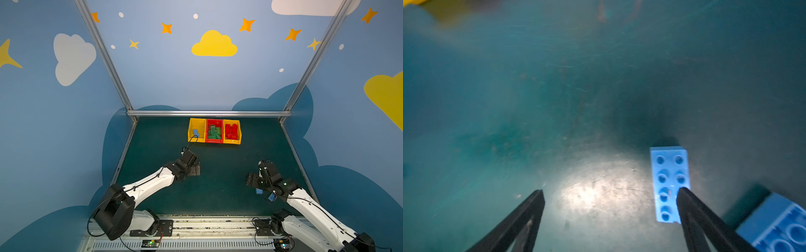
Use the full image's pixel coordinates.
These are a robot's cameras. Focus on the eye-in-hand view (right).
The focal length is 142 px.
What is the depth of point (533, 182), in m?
0.196
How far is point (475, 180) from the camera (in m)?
0.224
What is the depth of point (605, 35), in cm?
17.4
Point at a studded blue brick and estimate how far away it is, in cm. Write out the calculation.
Position in the image: (669, 174)
Opposite edges: (653, 186), (689, 183)
Size in the image = √((689 − 653)² + (186 − 183)²) = 36 px
True size ≈ 3.3 cm
Distance from the camera = focal length × true size / size in the image = 142 × 3.3 / 36 = 13.0 cm
